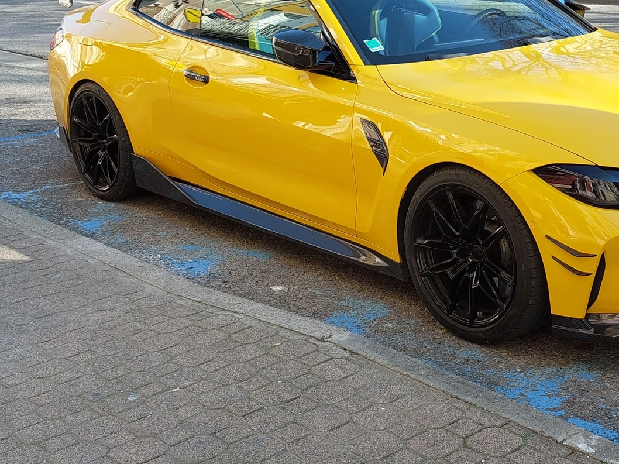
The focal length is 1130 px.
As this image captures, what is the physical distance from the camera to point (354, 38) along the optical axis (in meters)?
5.01

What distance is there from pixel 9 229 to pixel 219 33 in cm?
165

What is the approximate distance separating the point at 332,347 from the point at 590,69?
1.61m

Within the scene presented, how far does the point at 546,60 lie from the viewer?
16.0 ft

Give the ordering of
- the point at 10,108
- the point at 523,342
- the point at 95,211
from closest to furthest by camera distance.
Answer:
the point at 523,342, the point at 95,211, the point at 10,108

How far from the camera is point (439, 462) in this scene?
139 inches

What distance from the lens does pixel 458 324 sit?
4.47 meters

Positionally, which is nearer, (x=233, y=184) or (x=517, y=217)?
(x=517, y=217)

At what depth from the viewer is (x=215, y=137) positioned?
5.70 metres

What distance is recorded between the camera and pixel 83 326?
16.0 feet

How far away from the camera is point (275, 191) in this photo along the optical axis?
5343 mm

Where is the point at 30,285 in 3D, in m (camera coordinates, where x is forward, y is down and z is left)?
(5.46, 0.25, 1.28)

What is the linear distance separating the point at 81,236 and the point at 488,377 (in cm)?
275

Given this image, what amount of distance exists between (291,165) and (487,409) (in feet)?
5.90

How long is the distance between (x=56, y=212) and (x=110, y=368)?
8.62 ft

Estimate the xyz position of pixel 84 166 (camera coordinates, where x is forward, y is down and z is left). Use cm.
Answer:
(699, -40, 133)

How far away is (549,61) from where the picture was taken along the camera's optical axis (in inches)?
191

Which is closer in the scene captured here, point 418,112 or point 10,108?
point 418,112

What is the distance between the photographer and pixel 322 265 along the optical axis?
5600 mm

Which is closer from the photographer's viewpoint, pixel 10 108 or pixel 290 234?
pixel 290 234

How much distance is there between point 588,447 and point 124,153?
148 inches

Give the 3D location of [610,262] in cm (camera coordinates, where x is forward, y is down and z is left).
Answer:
(388, 11, -105)

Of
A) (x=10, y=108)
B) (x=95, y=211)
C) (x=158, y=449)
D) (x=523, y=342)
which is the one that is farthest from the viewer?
(x=10, y=108)
